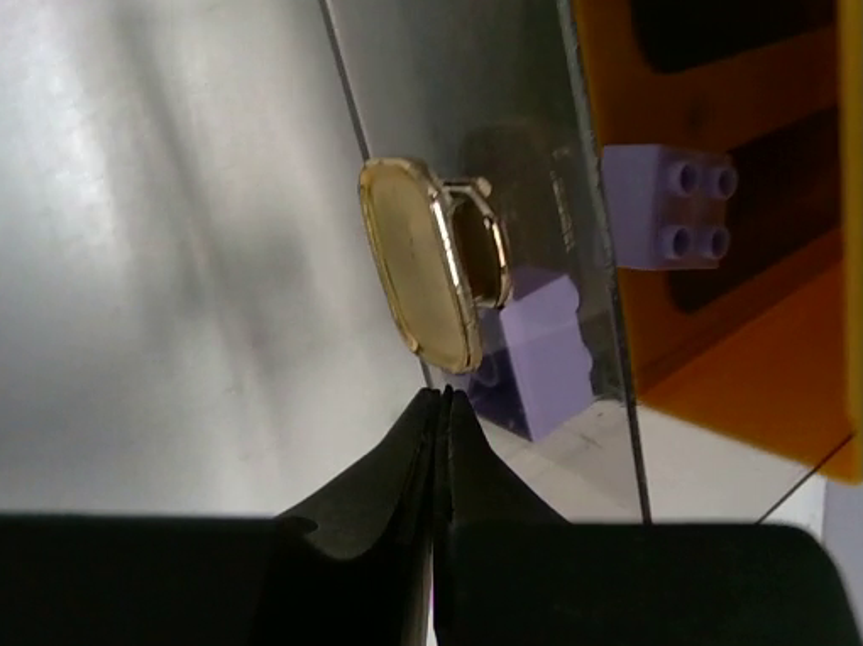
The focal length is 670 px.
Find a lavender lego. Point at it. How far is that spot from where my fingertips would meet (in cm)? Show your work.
Where the fingertips would meet: at (441, 403), depth ≈ 14.9 cm
Lavender lego: at (665, 193), depth ≈ 17.4 cm
Ahead = object depth − fingertip depth = 17.4 − 14.9 = 2.5 cm
Right of the fingertips ≈ 5.8 cm
Down from the fingertips ≈ -5.2 cm
Total distance = √(ahead² + right² + down²) = √(2.5² + 5.8² + (-5.2)²) = 8.2 cm
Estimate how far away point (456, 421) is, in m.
0.121
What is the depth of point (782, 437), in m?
0.173
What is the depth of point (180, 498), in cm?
21.8
